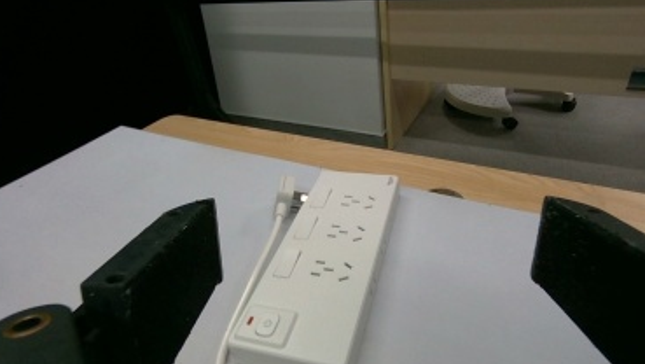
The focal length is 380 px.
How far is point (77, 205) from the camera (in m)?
0.463
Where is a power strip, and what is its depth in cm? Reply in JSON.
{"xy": [296, 336], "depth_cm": 25.4}
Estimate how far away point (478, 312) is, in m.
0.283
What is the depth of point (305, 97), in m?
1.696
